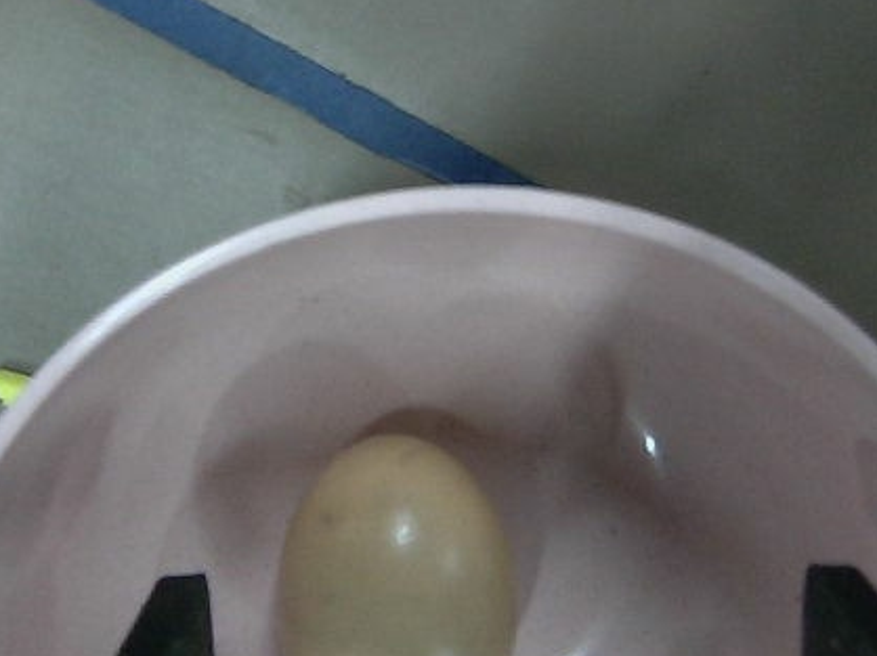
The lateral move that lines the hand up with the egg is 0.017 m left.
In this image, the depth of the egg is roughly 0.165 m.
